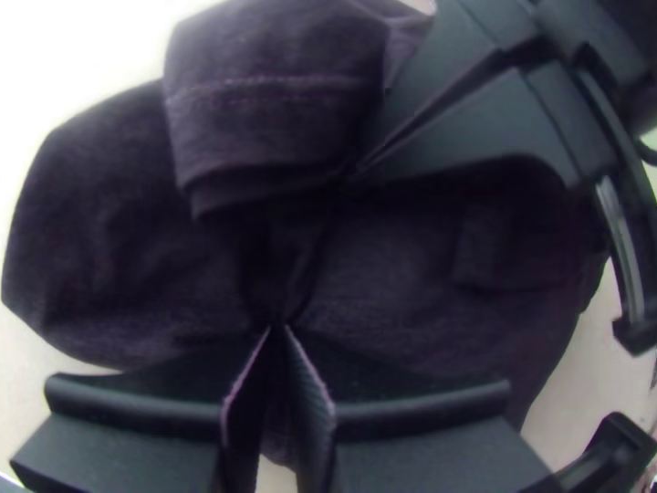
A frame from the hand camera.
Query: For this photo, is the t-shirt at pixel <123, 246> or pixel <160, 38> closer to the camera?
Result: The t-shirt at pixel <123, 246>
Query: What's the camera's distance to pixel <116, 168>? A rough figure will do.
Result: About 9 centimetres
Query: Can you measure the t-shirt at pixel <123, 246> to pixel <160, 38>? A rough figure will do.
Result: About 10 centimetres
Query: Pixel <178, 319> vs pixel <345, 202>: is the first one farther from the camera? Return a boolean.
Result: False
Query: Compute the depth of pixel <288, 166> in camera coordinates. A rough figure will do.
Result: About 10 centimetres
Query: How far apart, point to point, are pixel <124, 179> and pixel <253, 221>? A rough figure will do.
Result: About 5 centimetres
